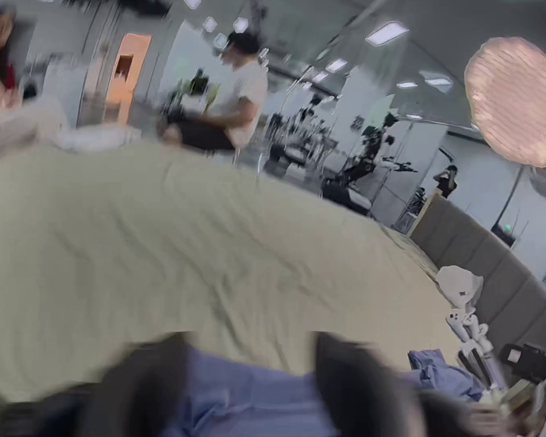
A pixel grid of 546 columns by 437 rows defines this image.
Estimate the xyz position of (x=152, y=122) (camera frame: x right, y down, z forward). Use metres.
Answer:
(-2.505, -2.095, 4.172)

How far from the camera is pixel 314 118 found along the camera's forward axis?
411.4 cm

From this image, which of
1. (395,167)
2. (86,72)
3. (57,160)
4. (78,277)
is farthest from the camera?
(395,167)

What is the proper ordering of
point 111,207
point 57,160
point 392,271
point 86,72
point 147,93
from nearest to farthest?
point 111,207 < point 57,160 < point 392,271 < point 86,72 < point 147,93

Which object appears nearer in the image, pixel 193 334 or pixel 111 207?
pixel 193 334

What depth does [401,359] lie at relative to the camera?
0.366 metres

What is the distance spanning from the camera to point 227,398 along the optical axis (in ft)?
0.662

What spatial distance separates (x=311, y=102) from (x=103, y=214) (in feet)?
14.282

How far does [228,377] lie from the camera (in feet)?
0.739

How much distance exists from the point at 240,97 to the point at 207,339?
1.315m

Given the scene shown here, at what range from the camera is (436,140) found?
2.505 m

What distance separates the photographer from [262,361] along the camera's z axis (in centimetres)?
26.7

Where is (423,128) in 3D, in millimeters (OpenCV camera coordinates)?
(2295, -1374, 2865)

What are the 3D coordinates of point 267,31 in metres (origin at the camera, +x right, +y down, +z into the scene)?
(-0.024, -6.097, 5.915)

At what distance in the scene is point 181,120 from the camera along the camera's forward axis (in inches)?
46.84

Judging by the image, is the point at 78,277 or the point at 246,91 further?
the point at 246,91

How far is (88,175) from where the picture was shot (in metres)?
0.488

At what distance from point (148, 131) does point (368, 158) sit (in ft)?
11.729

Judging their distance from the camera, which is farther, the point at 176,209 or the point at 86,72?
the point at 86,72

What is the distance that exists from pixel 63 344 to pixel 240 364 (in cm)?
22.2

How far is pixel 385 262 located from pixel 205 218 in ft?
2.102

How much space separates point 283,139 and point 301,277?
4.171 metres

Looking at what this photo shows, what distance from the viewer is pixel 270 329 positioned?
0.324 meters
